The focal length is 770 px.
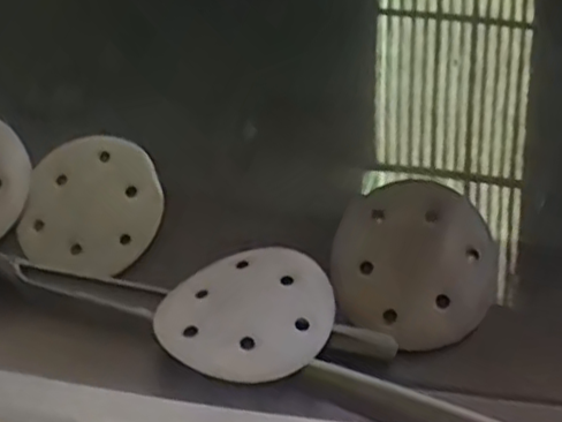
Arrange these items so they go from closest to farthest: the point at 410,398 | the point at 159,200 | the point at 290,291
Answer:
1. the point at 410,398
2. the point at 290,291
3. the point at 159,200

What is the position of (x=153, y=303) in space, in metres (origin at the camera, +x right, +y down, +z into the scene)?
(-0.091, 0.067, 0.561)

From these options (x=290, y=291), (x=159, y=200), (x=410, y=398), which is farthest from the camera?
(x=159, y=200)

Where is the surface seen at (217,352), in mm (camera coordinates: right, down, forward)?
(-41, 91, 503)

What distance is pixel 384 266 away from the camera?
557 millimetres

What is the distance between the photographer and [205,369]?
49.5 centimetres

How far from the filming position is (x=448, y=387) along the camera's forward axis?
525mm

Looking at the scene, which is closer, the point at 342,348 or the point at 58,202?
the point at 342,348

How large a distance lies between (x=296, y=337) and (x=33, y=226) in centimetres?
24.2

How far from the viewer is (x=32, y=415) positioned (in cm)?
44.0

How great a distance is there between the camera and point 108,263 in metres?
0.600

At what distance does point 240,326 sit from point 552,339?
219 mm

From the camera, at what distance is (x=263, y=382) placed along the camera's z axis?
1.632 ft

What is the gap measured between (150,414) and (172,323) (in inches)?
3.64

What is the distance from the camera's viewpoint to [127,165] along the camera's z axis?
62.1 centimetres

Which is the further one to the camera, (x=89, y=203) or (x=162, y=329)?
(x=89, y=203)

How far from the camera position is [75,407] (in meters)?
0.448

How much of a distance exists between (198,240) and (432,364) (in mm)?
199

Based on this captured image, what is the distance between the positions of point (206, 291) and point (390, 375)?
0.142 metres

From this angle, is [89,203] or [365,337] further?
[89,203]

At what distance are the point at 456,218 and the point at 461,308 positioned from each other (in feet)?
0.213

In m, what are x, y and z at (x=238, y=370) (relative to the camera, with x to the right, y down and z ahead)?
(-0.027, 0.103, 0.499)

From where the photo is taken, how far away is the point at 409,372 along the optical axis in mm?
528
